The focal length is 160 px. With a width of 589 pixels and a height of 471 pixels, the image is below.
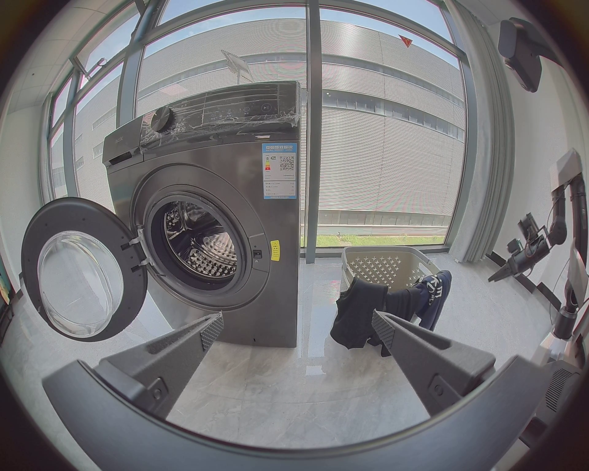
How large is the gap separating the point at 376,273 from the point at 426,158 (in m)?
1.071

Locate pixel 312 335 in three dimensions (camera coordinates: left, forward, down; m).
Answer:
(-0.080, 0.639, 0.447)

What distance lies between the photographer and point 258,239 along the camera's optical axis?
0.365 metres

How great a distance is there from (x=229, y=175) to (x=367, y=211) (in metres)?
1.104

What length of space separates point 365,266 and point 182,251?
82.0cm

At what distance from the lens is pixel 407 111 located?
81.5 centimetres

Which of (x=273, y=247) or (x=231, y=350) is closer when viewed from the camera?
(x=273, y=247)

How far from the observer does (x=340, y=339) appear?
0.473 m

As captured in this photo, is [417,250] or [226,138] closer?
[226,138]

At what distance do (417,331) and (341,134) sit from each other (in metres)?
1.145

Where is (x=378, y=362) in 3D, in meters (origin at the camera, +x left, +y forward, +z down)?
(-0.341, 0.488, 0.515)

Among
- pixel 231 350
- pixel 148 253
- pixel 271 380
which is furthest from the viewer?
pixel 231 350

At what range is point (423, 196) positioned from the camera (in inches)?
43.31

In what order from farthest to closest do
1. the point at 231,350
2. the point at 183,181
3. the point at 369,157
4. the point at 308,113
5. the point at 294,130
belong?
1. the point at 369,157
2. the point at 308,113
3. the point at 231,350
4. the point at 183,181
5. the point at 294,130

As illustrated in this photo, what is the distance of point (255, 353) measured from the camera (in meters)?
0.552

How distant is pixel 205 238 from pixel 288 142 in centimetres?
62.4

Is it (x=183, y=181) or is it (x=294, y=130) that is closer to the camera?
(x=294, y=130)

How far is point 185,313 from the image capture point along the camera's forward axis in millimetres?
501

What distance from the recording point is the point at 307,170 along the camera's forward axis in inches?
35.69

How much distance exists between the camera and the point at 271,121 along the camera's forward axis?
24.8 centimetres

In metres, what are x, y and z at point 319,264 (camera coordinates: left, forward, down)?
(-0.184, 1.157, 0.215)

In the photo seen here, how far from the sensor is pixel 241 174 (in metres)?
0.300

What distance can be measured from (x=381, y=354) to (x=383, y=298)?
319mm
